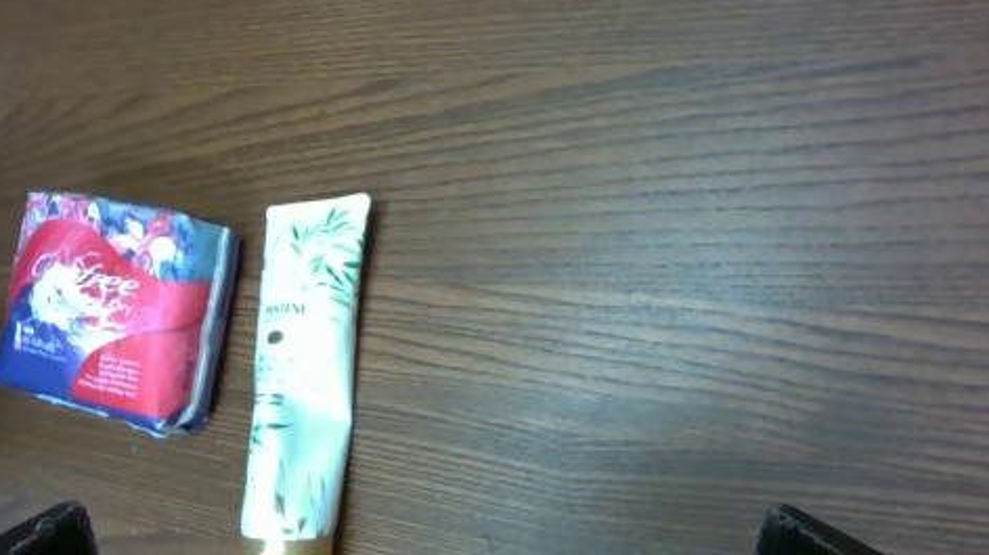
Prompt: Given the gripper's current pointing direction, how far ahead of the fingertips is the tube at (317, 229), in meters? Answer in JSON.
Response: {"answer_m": 0.29}

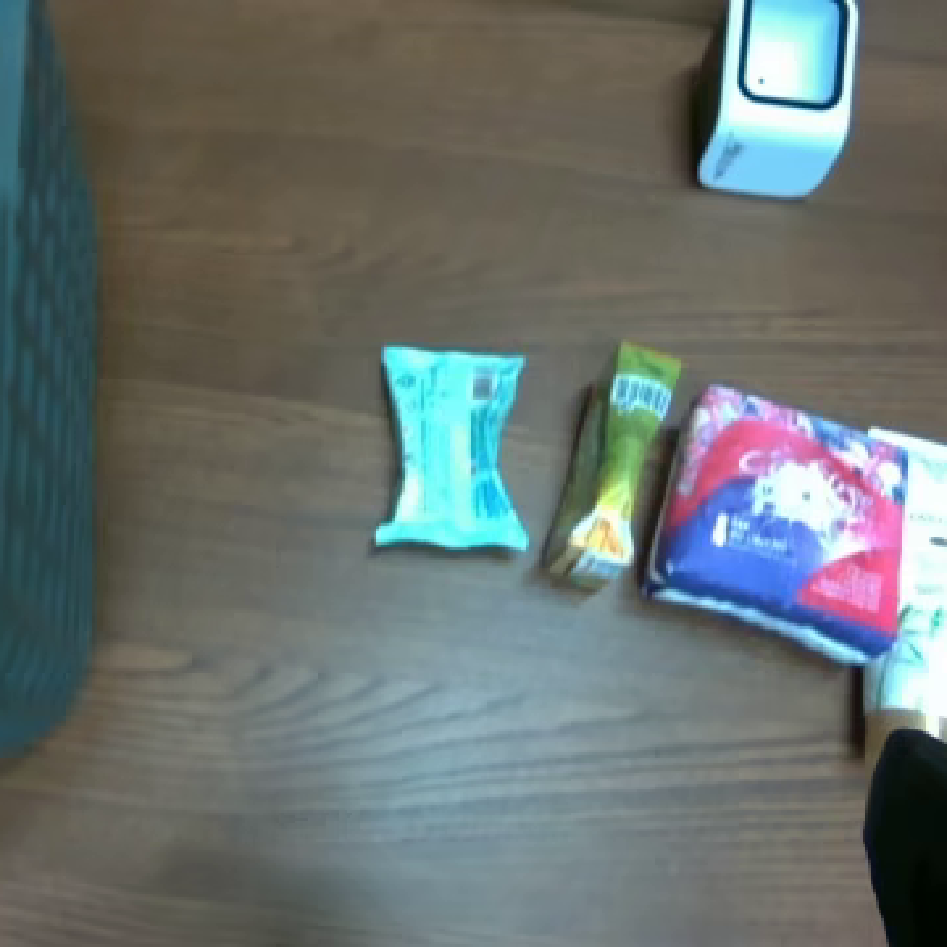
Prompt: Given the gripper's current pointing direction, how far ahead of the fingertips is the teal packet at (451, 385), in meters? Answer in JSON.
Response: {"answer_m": 0.42}

